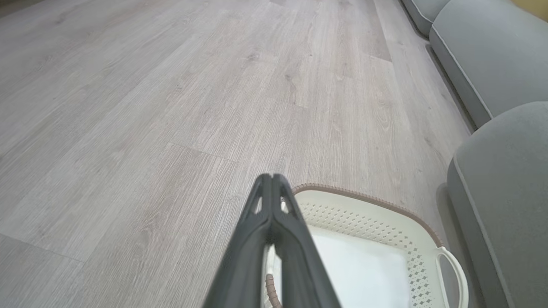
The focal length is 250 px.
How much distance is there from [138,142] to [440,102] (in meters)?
1.20

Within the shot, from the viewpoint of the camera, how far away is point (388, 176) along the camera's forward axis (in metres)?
0.72

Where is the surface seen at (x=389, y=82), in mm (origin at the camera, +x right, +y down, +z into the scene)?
(524, -327, 1102)

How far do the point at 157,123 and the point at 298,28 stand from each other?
94.8 cm

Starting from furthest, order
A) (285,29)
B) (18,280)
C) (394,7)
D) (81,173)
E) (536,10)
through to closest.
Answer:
(394,7)
(536,10)
(285,29)
(81,173)
(18,280)

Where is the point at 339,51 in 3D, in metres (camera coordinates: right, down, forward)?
(0.323, -0.511, 1.204)

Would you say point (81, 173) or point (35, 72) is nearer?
point (81, 173)

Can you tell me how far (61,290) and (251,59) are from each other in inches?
34.69

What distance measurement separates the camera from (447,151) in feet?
2.80

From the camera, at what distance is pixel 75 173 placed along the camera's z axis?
0.54 metres

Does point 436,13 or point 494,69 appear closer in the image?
point 494,69

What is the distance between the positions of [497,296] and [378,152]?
44.6 cm

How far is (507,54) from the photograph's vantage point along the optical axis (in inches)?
34.34

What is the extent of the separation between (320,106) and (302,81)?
5.74 inches

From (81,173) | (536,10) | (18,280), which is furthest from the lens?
(536,10)

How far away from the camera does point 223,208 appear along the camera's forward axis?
1.807 feet

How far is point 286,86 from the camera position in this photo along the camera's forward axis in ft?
2.97

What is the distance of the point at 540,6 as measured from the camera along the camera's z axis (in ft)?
4.46

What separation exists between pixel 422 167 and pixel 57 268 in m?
0.94

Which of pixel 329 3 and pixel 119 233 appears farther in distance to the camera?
pixel 329 3

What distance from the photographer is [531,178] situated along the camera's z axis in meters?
0.44

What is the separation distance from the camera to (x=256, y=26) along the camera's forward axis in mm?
1179

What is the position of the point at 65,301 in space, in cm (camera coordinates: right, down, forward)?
(-34.1, 24.1, 39.1)
